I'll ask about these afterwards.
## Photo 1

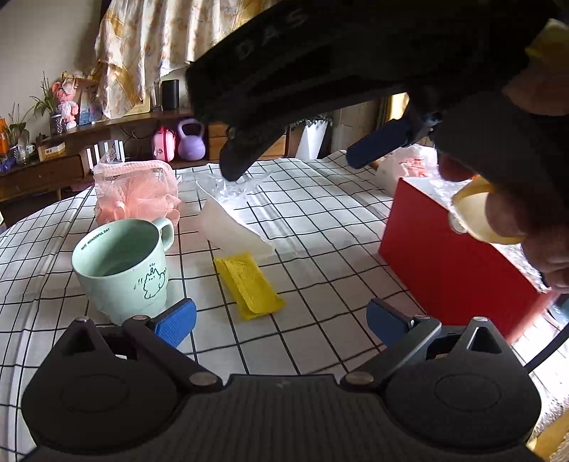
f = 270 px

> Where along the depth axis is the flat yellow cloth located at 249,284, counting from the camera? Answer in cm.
24.6 cm
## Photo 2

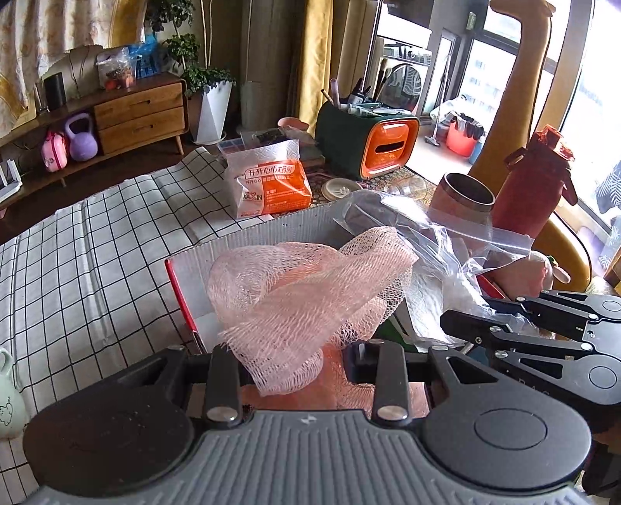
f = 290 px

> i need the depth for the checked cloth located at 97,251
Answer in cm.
36.1 cm
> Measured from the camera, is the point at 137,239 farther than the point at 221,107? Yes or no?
No
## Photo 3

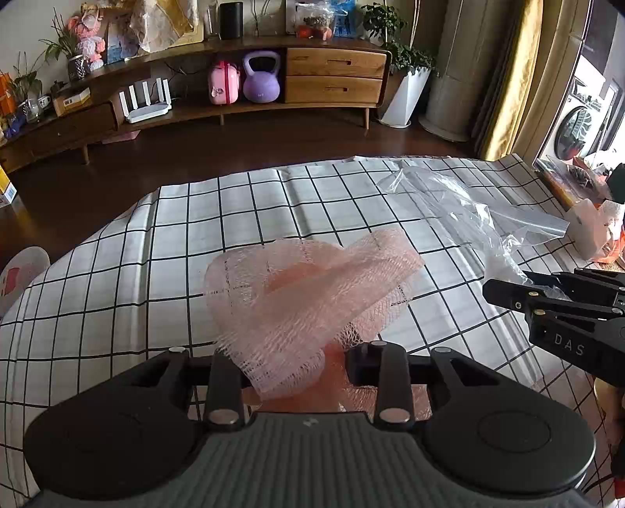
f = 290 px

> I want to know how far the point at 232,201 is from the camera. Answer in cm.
31.3 cm
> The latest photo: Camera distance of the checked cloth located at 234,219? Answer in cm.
29.7 cm
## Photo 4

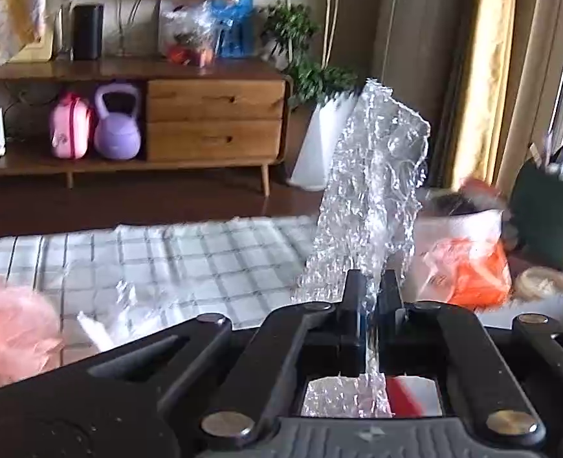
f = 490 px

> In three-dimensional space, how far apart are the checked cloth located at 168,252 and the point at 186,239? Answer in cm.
4.1 cm
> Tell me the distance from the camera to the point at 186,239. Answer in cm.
63.8 cm
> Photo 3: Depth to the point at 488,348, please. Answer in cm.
22.0 cm
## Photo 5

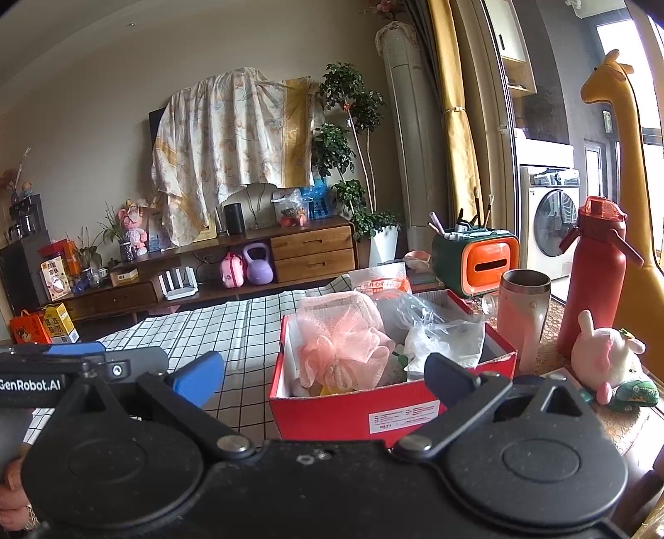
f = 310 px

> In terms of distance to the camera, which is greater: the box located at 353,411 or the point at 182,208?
The point at 182,208
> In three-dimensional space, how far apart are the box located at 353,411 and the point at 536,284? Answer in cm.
35.8 cm
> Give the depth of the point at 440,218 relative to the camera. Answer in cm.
177.0 cm
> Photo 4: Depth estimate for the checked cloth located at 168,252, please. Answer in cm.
60.4 cm
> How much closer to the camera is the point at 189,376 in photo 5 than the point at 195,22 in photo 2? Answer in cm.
100.6 cm
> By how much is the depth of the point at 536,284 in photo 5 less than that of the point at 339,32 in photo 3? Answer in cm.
79.8 cm
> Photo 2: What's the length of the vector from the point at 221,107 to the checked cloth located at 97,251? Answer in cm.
142.9 cm
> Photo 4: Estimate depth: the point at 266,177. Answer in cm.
181.0 cm
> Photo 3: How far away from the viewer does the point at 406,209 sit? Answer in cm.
32.5 cm
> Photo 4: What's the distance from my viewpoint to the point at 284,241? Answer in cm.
64.7 cm
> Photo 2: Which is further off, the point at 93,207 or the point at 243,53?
The point at 243,53
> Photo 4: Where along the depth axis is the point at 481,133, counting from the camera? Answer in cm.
162.2 cm
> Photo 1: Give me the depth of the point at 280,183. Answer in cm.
49.3 cm
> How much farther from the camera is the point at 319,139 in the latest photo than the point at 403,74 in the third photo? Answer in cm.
50.9 cm
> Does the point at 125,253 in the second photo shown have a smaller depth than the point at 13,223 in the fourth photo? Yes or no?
Yes
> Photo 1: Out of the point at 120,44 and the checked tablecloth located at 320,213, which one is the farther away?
The point at 120,44
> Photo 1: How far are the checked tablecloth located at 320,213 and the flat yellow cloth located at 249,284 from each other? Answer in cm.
19.6 cm
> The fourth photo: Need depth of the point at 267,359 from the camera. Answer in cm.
7.9 cm
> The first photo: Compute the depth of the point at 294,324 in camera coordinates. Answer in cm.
22.9 cm
